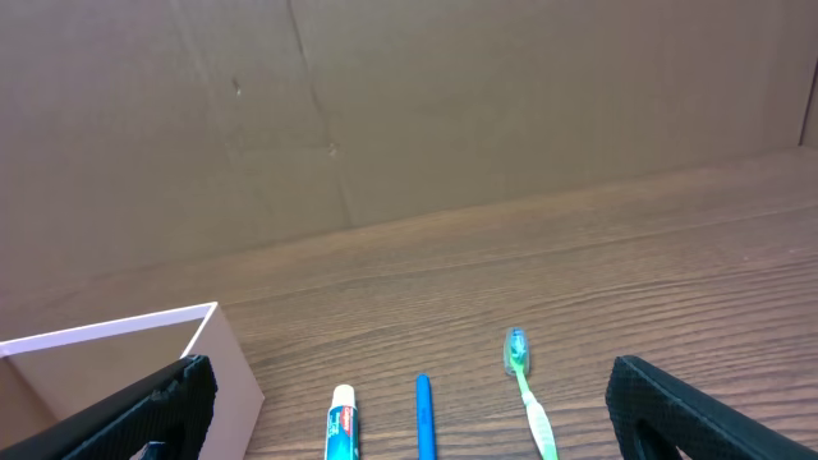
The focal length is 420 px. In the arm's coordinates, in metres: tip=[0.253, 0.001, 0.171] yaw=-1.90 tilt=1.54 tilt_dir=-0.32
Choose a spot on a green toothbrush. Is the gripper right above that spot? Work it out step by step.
Green toothbrush: pixel (527, 391)
Spot straight below the gripper: below the picture
Gap right in the picture ~ 0.053 m
Gap up in the picture ~ 0.147 m
Picture right, in the arm's axes = (cos(yaw), sin(yaw)) = (cos(-1.90), sin(-1.90)) = (-0.323, -0.946)
Picture up, in the arm's axes = (-sin(yaw), cos(yaw)) = (0.946, -0.323)
Move = gap right * picture right + gap up * picture up = 0.053 * (-0.323, -0.946) + 0.147 * (0.946, -0.323) = (0.122, -0.098) m
Goal = tip + move = (0.253, 0.001) + (0.122, -0.098) = (0.375, -0.097) m
Length of the move = sqrt(0.122**2 + (-0.098)**2) = 0.156 m
Lined up (within 0.02 m)? 0.156 >= 0.02, so no
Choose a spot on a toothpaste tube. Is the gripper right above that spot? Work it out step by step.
Toothpaste tube: pixel (340, 422)
Spot straight below the gripper: below the picture
Gap right in the picture ~ -0.081 m
Gap up in the picture ~ 0.131 m
Picture right, in the arm's axes = (cos(yaw), sin(yaw)) = (cos(-1.90), sin(-1.90)) = (-0.323, -0.946)
Picture up, in the arm's axes = (-sin(yaw), cos(yaw)) = (0.946, -0.323)
Move = gap right * picture right + gap up * picture up = -0.081 * (-0.323, -0.946) + 0.131 * (0.946, -0.323) = (0.150, 0.034) m
Goal = tip + move = (0.253, 0.001) + (0.150, 0.034) = (0.403, 0.035) m
Length of the move = sqrt(0.150**2 + 0.034**2) = 0.154 m
Lined up (within 0.02 m)? 0.154 >= 0.02, so no
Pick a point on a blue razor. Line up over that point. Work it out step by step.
Blue razor: pixel (424, 415)
Spot straight below the gripper: below the picture
Gap right in the picture ~ -0.021 m
Gap up in the picture ~ 0.133 m
Picture right, in the arm's axes = (cos(yaw), sin(yaw)) = (cos(-1.90), sin(-1.90)) = (-0.323, -0.946)
Picture up, in the arm's axes = (-sin(yaw), cos(yaw)) = (0.946, -0.323)
Move = gap right * picture right + gap up * picture up = -0.021 * (-0.323, -0.946) + 0.133 * (0.946, -0.323) = (0.133, -0.023) m
Goal = tip + move = (0.253, 0.001) + (0.133, -0.023) = (0.386, -0.022) m
Length of the move = sqrt(0.133**2 + (-0.023)**2) = 0.135 m
Lined up before moving (within 0.02 m)? 0.135 >= 0.02, so no
